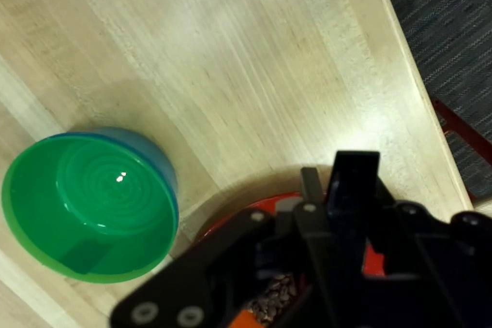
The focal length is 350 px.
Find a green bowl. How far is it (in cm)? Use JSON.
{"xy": [112, 188], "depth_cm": 29.2}
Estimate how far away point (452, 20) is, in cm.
122.9
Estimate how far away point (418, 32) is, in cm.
124.4
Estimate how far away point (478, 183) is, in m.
1.469
